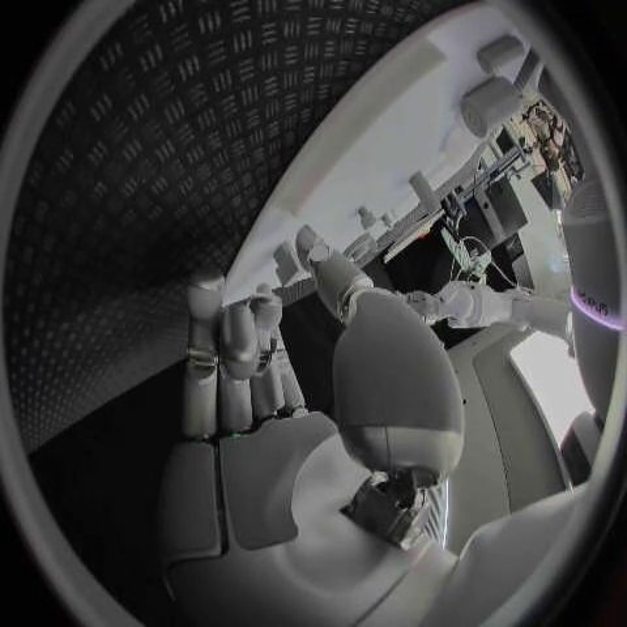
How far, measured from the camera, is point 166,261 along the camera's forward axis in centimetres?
7.8

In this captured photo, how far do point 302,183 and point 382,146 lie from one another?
5.1 centimetres

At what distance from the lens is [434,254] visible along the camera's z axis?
7.394 ft

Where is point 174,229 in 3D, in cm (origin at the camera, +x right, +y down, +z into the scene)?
(-6.5, -3.2, 6.7)

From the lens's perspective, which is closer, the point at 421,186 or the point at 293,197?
the point at 293,197

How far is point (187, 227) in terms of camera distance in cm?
7.2

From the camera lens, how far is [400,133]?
0.074m

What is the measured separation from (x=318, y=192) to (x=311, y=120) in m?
0.032

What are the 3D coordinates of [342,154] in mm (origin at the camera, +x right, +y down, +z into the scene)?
(17, -63, 73)

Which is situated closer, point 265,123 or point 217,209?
point 265,123

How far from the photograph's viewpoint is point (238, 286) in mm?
150

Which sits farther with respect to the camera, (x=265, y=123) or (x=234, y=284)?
(x=234, y=284)

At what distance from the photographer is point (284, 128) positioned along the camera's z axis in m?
0.061

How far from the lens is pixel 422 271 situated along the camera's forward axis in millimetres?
2361

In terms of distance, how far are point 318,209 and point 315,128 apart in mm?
42

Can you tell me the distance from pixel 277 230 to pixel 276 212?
18 millimetres

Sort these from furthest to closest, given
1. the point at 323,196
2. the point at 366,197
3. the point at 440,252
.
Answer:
the point at 440,252 → the point at 366,197 → the point at 323,196

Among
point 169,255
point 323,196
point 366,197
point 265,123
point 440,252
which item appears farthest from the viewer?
point 440,252

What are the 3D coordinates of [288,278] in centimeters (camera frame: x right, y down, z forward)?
(-1.6, -2.1, 13.6)

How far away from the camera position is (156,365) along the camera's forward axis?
16.8 centimetres

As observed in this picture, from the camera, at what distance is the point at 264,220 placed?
9.7cm

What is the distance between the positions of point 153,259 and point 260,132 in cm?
7.3
